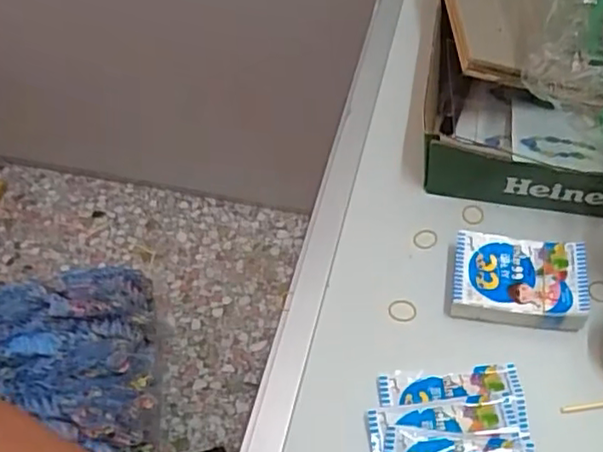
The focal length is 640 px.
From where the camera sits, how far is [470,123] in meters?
0.603

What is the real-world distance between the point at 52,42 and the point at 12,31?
0.071 m

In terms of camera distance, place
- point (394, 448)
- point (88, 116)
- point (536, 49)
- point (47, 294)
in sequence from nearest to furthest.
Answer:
1. point (394, 448)
2. point (536, 49)
3. point (47, 294)
4. point (88, 116)

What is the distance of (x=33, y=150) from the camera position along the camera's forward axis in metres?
1.474

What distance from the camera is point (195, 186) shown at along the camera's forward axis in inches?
56.14

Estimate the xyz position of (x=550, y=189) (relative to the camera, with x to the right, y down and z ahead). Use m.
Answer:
(0.212, -0.030, 0.517)

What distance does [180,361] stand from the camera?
124.0cm

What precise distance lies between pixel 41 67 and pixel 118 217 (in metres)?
0.321

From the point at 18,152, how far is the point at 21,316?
0.506 m

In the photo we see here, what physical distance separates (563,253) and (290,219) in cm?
91.9

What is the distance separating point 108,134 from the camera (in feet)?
4.548

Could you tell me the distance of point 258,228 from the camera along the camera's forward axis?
136.9cm

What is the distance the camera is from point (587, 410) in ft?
1.444

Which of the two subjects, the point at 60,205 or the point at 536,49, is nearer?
the point at 536,49

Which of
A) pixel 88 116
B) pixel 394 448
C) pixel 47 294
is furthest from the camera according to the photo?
pixel 88 116

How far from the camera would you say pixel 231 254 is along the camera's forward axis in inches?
53.34

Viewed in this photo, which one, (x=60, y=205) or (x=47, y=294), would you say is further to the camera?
(x=60, y=205)

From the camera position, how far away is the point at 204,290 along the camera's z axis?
1.319m

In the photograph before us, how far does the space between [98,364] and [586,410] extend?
803mm

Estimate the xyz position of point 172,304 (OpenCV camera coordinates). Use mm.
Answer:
(-241, 159, 1307)

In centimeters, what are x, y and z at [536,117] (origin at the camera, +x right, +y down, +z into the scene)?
(22.5, -10.2, 59.1)

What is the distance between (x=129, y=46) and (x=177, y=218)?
383mm

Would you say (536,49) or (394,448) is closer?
(394,448)
